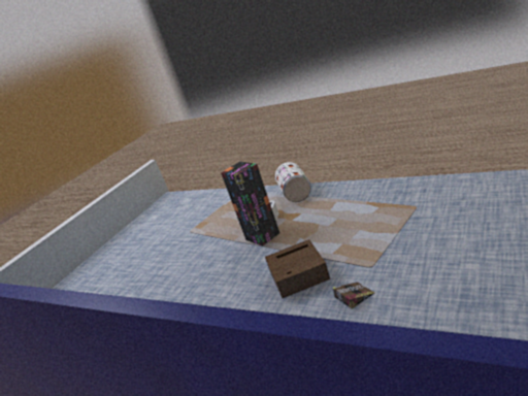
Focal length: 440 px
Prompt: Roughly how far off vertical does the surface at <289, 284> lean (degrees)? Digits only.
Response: 1

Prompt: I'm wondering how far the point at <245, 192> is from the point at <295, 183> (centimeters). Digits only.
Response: 20.4

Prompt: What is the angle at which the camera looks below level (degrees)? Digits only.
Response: 25

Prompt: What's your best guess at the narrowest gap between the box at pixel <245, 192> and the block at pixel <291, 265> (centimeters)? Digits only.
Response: 10.4

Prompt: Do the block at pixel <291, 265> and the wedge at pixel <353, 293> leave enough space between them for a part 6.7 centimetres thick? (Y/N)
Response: N

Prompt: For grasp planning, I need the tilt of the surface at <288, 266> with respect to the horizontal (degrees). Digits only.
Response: 0

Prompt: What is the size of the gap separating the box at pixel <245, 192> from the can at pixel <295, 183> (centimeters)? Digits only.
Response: 10.1

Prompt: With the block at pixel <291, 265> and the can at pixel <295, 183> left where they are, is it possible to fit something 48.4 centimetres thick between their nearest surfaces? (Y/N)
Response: N

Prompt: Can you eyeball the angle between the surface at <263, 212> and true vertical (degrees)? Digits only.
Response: 0

